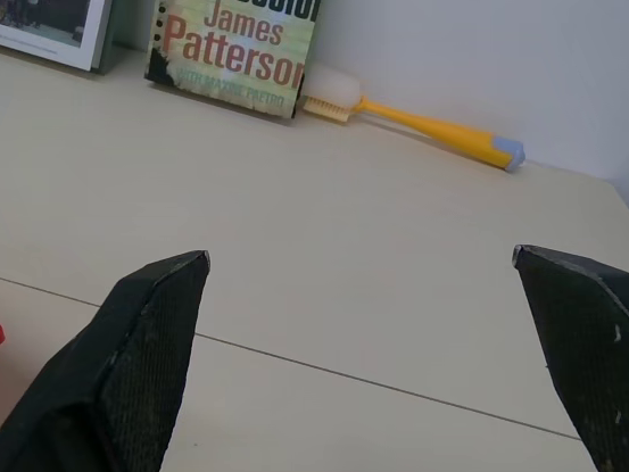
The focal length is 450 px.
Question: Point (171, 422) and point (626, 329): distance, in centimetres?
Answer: approx. 7.6 cm

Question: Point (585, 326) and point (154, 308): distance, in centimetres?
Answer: approx. 7.3 cm

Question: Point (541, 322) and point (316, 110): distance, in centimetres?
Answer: approx. 49.4 cm

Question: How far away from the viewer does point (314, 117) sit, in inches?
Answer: approx. 21.6 in

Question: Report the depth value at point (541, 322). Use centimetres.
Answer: approx. 9.2 cm

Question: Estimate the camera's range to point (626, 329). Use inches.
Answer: approx. 2.6 in

